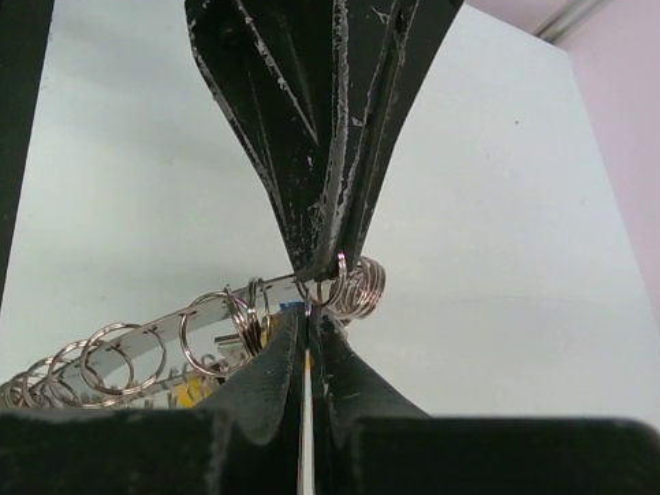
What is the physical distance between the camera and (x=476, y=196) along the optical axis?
23.00 inches

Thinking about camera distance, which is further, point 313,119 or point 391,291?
point 391,291

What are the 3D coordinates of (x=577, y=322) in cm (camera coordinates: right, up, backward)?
(26.9, -8.1, -58.6)

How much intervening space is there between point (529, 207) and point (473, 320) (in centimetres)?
19.2

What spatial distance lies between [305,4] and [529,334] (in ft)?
1.558

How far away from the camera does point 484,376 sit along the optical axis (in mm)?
486

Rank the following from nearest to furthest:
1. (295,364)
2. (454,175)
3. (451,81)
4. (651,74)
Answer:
(295,364), (454,175), (451,81), (651,74)

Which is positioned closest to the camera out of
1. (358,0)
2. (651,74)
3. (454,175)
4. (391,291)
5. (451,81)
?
(358,0)

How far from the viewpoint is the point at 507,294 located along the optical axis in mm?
547

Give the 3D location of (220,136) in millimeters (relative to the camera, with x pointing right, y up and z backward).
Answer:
(-91, 92, -441)

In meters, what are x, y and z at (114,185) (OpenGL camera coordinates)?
(-0.154, 0.044, -0.376)

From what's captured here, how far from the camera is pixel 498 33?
75.0 cm

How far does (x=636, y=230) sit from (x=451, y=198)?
31.2cm

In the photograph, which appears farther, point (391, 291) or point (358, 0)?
point (391, 291)

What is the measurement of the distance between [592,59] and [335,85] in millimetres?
807

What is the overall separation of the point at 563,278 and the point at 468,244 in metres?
0.141

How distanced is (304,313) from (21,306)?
0.255 metres

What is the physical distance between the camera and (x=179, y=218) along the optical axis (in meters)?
0.393

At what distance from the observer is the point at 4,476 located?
0.102 feet

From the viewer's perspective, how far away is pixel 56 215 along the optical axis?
1.141ft

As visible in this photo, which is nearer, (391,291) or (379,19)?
(379,19)

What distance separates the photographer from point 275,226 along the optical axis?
17.12 inches

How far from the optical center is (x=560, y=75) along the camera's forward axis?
31.27 inches
